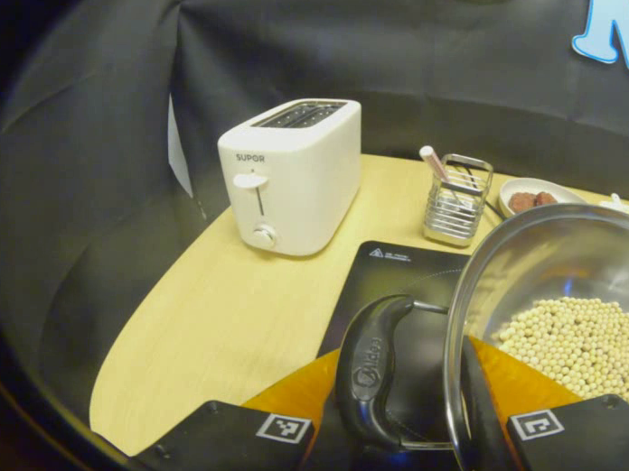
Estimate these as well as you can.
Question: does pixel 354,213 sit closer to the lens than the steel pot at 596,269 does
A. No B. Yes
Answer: A

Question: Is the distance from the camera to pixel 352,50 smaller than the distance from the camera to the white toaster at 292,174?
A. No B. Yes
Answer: A

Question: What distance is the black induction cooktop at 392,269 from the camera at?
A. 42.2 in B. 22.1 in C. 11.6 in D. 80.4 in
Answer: C

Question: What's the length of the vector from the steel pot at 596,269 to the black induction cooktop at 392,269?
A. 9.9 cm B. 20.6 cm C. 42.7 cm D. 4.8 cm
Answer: B

